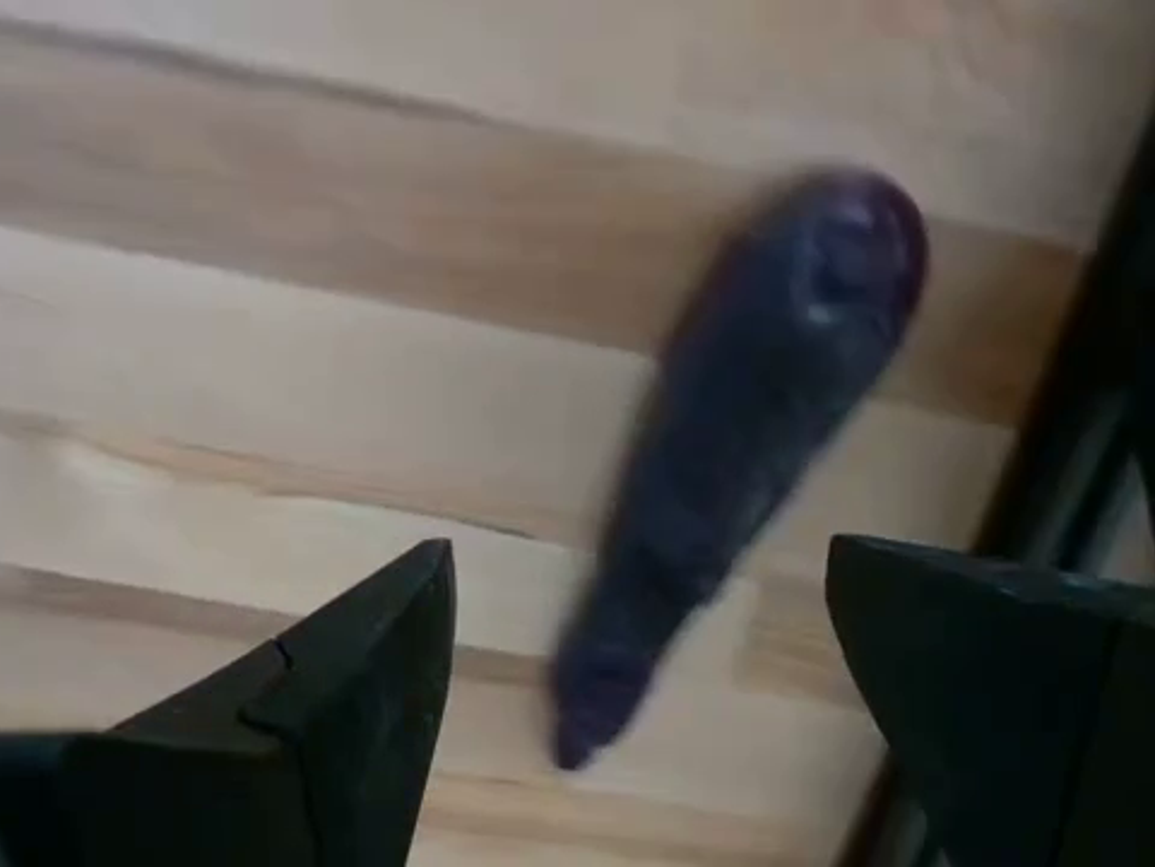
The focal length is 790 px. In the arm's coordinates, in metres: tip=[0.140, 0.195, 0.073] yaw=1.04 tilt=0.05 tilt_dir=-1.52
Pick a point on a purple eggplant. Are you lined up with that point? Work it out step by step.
Purple eggplant: pixel (754, 434)
Spot straight below the gripper: (635, 380)
Gap right in the picture ~ 0.025 m
Gap up in the picture ~ -0.005 m
Picture right, in the arm's axes = (cos(yaw), sin(yaw)) = (cos(1.04), sin(1.04)) = (0.506, 0.862)
Picture up, in the arm's axes = (-sin(yaw), cos(yaw)) = (-0.862, 0.506)
Move = gap right * picture right + gap up * picture up = 0.025 * (0.506, 0.862) + (-0.005) * (-0.862, 0.506) = (0.017, 0.019) m
New position = tip + move = (0.140, 0.195) + (0.017, 0.019) = (0.157, 0.214) m
Distance to move = sqrt(0.017**2 + 0.019**2) = 0.025 m
Lined up (within 0.02 m)? 0.025 >= 0.02, so no
